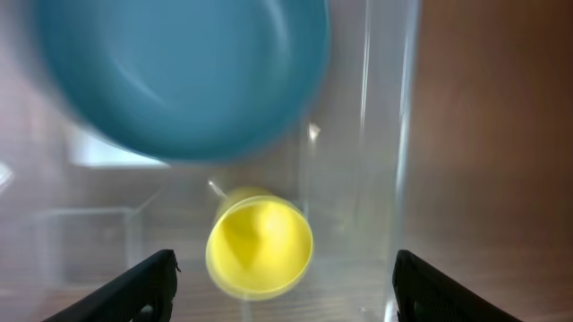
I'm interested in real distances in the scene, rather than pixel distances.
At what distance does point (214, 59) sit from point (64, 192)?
0.17 metres

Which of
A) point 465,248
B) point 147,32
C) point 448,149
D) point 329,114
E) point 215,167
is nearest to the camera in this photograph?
point 147,32

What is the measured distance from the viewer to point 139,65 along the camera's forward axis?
0.718 feet

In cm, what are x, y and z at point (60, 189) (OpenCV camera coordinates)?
(-18.6, 2.3, 23.6)

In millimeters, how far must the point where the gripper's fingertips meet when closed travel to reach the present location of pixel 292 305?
246

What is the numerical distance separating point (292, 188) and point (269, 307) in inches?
5.09

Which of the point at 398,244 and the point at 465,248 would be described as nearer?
the point at 398,244

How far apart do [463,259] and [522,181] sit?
127 millimetres

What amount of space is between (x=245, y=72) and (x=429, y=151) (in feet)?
0.72

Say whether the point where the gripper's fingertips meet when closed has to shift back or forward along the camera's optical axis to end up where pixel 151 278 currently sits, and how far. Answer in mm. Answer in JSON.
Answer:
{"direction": "back", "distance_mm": 17}

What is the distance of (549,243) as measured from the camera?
0.40 m

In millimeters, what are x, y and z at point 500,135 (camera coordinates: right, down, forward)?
(257, -31, 347)

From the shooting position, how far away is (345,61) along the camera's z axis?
283 millimetres

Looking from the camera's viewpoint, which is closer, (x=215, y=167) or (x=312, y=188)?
(x=215, y=167)

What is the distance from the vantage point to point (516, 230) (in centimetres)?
37.9

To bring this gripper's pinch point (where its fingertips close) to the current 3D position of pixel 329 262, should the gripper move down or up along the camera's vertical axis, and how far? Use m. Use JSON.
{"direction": "down", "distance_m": 0.076}

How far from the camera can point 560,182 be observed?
0.39 m

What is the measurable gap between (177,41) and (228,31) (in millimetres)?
40

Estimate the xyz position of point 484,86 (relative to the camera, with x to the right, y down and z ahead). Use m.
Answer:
(0.227, -0.086, 0.331)

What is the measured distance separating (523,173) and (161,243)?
43.3 centimetres

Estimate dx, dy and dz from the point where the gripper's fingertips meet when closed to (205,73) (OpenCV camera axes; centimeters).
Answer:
(-6.4, -10.3, 13.4)

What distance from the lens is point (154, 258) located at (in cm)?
8.3

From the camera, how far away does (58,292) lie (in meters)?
0.25

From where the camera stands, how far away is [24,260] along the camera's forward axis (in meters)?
0.24

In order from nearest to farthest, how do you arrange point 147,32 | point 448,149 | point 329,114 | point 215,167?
1. point 147,32
2. point 215,167
3. point 329,114
4. point 448,149

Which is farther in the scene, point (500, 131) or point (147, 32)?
point (500, 131)

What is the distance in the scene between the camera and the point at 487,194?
0.36m
